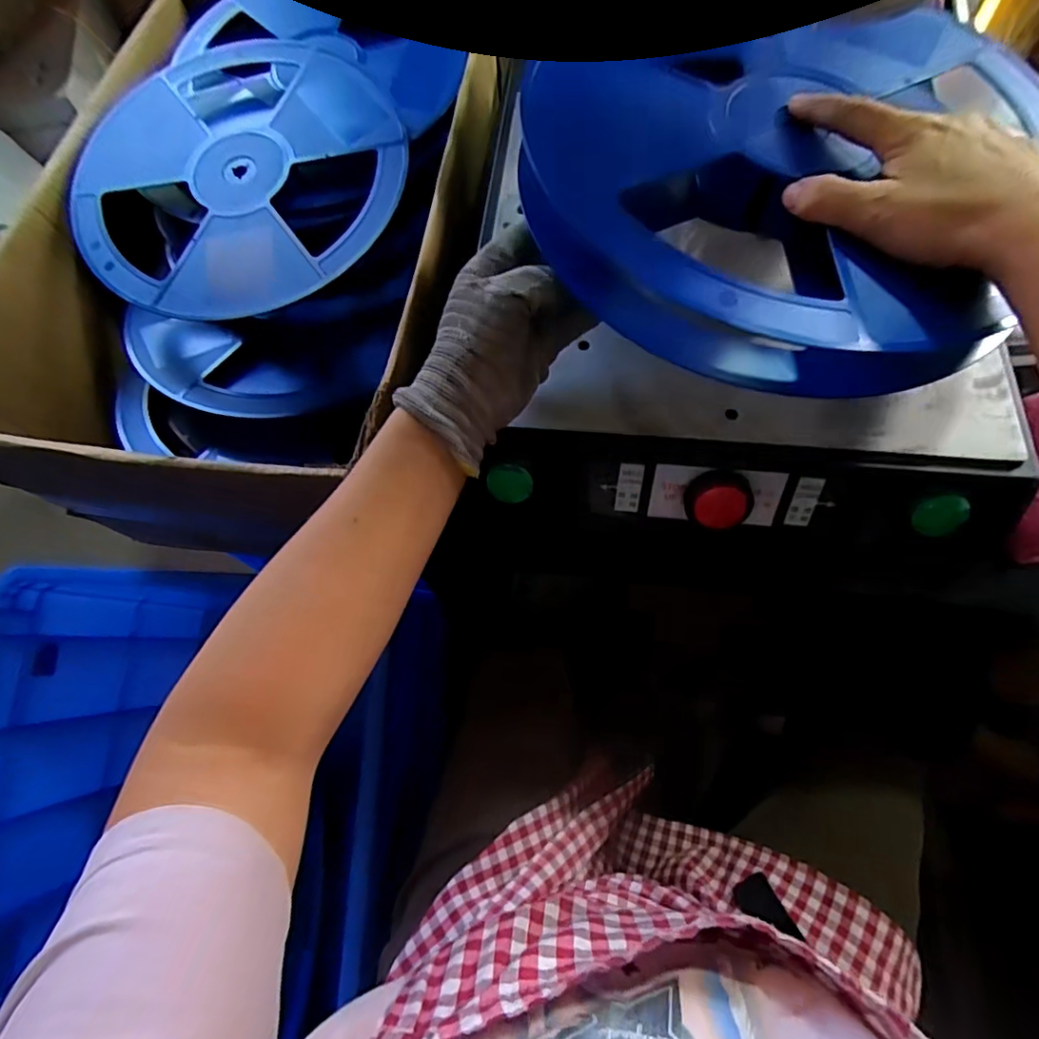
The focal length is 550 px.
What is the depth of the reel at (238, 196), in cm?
53.6
